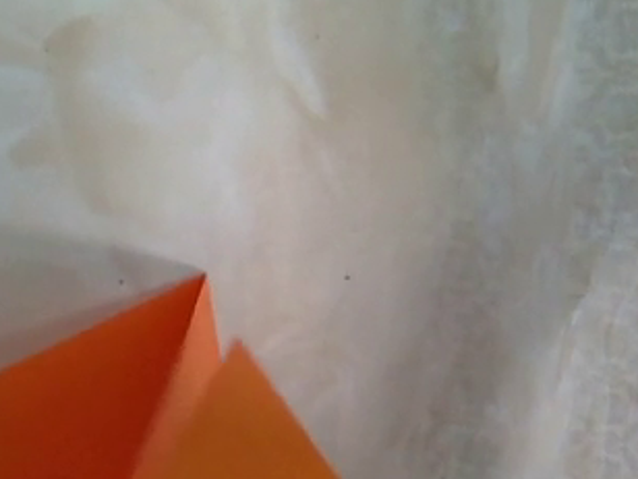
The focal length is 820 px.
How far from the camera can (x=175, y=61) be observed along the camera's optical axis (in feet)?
0.353

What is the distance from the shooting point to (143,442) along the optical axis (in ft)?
0.338

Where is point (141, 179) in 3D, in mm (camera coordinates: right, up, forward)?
(-22, 7, 102)

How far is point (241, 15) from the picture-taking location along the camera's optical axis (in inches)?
4.70

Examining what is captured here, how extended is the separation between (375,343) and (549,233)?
0.382 ft

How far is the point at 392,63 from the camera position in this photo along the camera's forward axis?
161 millimetres

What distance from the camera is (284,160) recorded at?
5.13 inches

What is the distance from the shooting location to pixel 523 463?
246 millimetres

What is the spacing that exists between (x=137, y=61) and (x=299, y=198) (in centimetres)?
4.1

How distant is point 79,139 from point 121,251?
0.014 meters

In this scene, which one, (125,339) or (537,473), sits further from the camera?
(537,473)

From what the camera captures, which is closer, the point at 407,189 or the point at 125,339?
the point at 125,339

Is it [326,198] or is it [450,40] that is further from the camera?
[450,40]

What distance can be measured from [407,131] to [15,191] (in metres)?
0.097

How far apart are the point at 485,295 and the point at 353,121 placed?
8.0 cm

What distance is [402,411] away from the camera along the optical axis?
0.171 meters

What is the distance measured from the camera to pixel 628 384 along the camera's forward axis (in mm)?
379

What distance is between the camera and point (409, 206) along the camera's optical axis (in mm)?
170

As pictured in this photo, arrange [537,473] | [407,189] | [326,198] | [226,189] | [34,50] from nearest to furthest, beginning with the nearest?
[34,50] → [226,189] → [326,198] → [407,189] → [537,473]

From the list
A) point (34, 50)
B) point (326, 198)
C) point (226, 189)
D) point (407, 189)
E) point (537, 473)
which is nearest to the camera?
point (34, 50)

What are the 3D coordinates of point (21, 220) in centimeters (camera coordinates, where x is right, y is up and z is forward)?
(-3.2, 0.2, 8.6)

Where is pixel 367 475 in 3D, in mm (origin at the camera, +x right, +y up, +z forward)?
(10, -47, 159)

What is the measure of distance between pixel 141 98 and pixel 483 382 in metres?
0.139
